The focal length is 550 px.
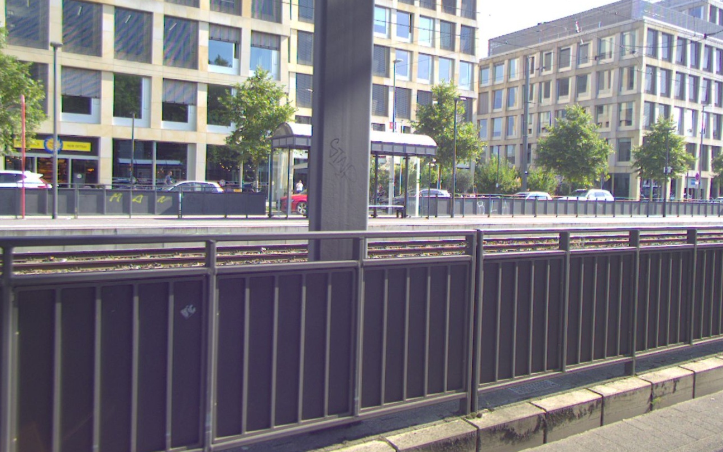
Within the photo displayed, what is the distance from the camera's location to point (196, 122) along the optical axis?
34.3 meters

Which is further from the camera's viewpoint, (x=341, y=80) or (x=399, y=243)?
(x=399, y=243)

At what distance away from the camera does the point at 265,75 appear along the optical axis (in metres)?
36.4

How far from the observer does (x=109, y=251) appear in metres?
11.1

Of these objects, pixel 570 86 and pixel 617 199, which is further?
pixel 570 86

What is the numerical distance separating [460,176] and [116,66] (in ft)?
97.0

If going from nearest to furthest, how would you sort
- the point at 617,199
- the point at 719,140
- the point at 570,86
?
the point at 617,199 → the point at 719,140 → the point at 570,86

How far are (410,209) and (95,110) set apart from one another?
21.0 metres

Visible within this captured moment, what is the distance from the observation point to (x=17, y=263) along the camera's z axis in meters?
9.00

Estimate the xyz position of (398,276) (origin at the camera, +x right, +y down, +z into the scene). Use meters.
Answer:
(0.43, 0.56, 6.41)

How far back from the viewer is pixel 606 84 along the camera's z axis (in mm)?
61093

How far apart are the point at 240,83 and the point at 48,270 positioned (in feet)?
74.3

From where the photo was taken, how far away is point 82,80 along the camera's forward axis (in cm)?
3100

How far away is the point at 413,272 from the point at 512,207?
61.4 ft

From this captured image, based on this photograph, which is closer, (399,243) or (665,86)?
(399,243)

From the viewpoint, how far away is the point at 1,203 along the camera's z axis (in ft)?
47.2

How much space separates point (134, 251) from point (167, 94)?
976 inches

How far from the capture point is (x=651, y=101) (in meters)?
59.6

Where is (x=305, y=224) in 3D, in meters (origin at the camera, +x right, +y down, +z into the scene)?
(-0.26, -0.01, 2.56)

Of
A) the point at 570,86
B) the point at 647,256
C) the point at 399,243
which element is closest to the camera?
the point at 647,256

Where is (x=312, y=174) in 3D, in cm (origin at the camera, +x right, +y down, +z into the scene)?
(-23, -23, 256)

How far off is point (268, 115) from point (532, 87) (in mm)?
50384

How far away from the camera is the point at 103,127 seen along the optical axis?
3155 cm
